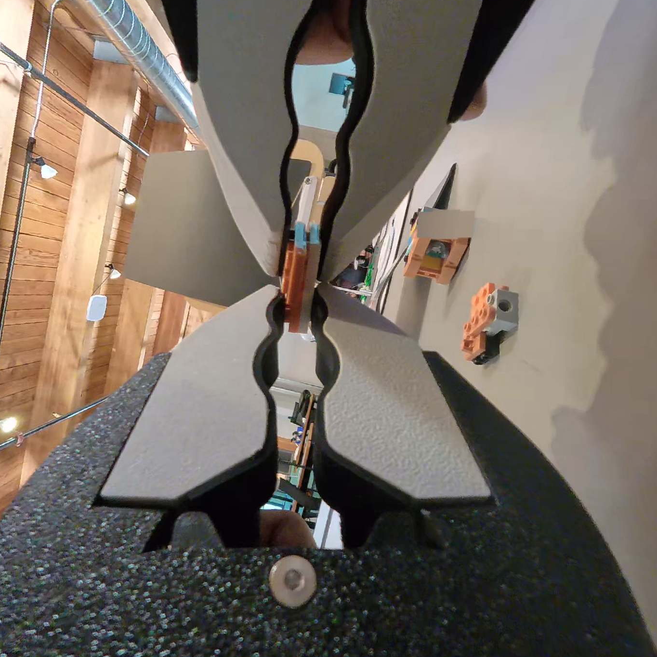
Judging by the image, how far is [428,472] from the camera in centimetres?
7.0

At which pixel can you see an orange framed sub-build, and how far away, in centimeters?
[435, 255], 28.4 centimeters

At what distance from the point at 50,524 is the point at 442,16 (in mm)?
125

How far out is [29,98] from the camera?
8.865 feet

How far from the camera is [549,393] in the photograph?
5.71 inches

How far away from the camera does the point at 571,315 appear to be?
14.3 centimetres

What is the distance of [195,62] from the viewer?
8.5 centimetres

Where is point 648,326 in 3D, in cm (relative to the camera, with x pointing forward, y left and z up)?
(11.0, -8.3, 0.1)

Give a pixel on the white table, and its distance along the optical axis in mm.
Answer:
[585, 204], 148 mm

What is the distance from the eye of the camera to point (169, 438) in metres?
0.072

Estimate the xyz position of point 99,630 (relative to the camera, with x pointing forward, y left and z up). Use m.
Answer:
(0.045, 0.027, -0.035)

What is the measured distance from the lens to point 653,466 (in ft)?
0.327

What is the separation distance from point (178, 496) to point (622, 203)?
0.493ft

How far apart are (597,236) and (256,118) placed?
0.389 feet

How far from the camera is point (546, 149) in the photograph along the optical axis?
0.187m
